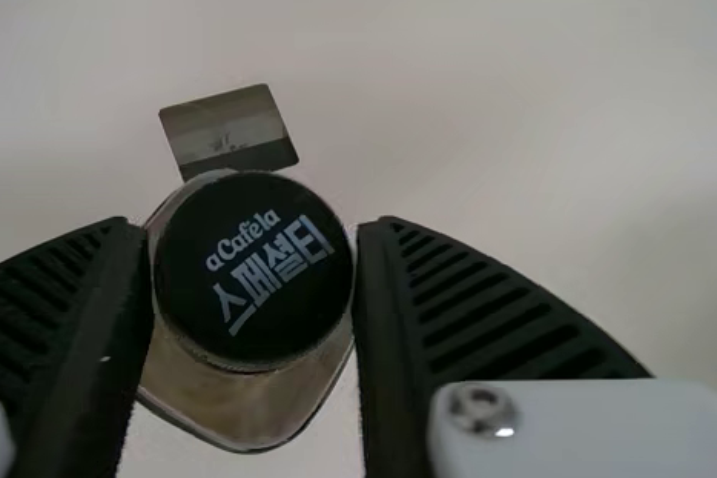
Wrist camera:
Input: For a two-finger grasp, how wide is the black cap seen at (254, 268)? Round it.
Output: About 4 centimetres
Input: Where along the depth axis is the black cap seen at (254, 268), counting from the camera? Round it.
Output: About 11 centimetres
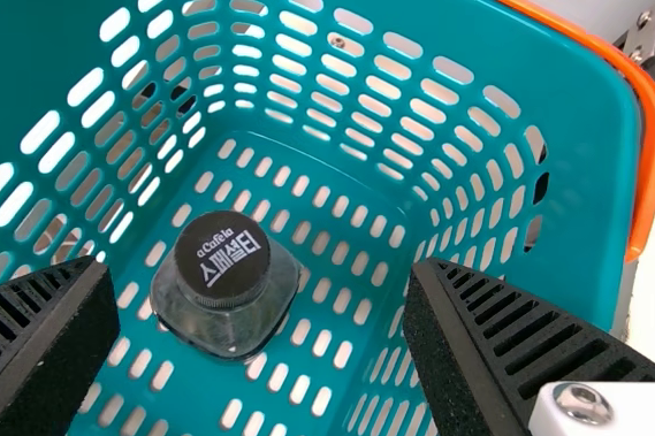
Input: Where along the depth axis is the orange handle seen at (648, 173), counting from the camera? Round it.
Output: About 17 centimetres
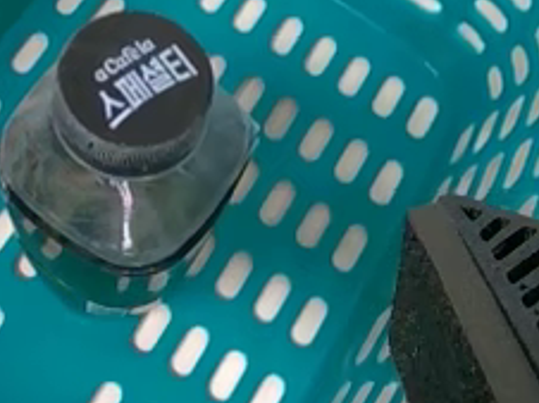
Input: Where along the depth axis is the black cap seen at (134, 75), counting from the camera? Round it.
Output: About 23 centimetres
